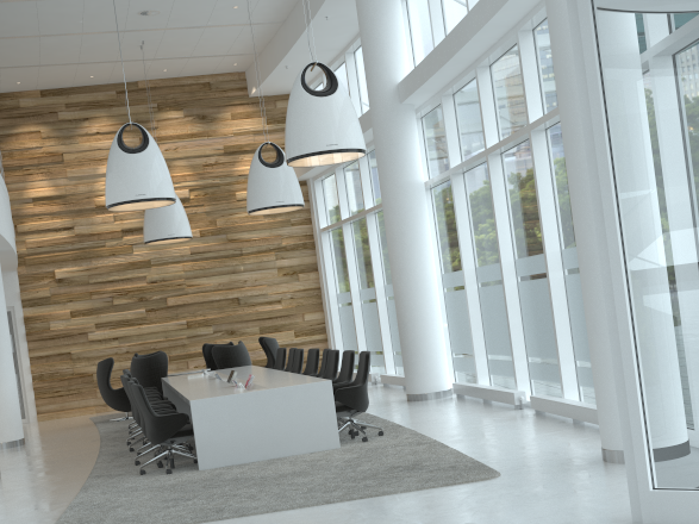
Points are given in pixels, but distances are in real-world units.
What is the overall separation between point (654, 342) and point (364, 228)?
46.5 ft

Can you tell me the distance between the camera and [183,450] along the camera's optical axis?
1185 cm

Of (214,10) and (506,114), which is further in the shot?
(214,10)

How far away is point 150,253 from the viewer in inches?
863

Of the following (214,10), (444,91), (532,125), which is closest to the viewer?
(532,125)

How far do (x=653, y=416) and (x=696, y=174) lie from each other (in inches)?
54.4

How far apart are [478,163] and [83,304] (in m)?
10.7

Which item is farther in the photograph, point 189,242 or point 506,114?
point 189,242

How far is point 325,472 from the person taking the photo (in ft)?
31.3

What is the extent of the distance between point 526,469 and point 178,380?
8152mm

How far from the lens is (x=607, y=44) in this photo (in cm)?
609

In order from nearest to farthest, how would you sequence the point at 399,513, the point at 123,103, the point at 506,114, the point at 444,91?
the point at 399,513
the point at 506,114
the point at 444,91
the point at 123,103

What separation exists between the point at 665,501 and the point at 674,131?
208 cm

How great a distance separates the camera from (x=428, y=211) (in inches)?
640

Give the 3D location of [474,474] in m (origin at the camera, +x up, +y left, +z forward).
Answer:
(-1.71, -1.01, 8.40)

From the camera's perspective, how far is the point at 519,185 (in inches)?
497

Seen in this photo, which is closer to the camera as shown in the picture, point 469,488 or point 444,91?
point 469,488

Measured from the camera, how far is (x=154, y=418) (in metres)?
10.8

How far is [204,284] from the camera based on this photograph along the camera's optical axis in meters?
22.1

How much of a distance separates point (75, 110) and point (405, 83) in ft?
30.8

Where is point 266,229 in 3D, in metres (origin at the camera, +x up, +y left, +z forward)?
(0.68, 1.76, 22.39)

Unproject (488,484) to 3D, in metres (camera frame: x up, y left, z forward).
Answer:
(-1.70, -1.06, 7.98)

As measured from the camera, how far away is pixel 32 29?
17.6 m
